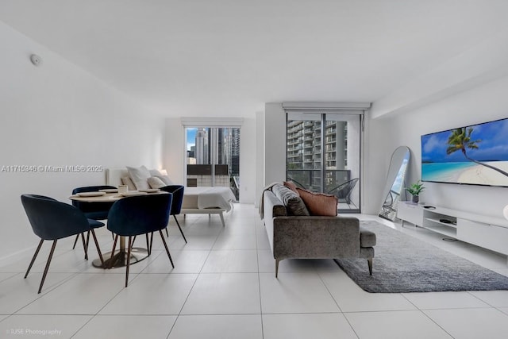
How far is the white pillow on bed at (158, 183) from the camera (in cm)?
413.7
